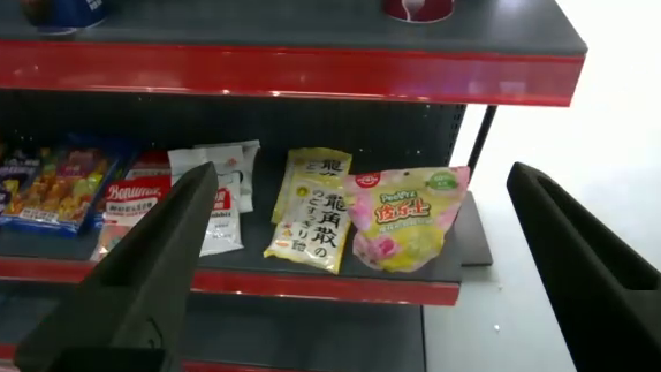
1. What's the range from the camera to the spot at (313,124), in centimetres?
It's roughly 79.6 cm from the lens.
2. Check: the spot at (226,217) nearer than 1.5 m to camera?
Yes.
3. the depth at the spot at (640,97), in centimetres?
Maybe 171.1 cm.
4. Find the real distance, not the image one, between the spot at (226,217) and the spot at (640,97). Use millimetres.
Somewhere around 1956 mm.
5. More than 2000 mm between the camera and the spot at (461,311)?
No.
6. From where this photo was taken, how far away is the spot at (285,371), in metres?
That's 0.950 m.
